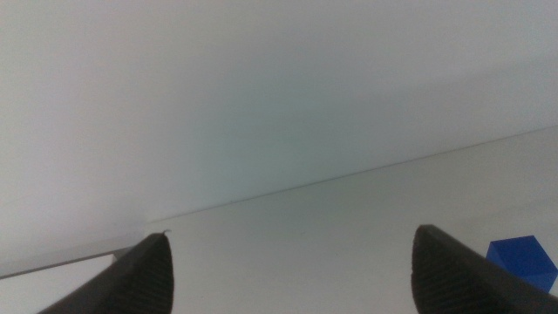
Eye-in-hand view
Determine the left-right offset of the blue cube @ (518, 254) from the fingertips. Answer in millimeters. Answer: Right by 262 millimeters
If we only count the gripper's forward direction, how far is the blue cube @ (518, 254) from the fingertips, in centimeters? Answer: About 27.2 centimeters
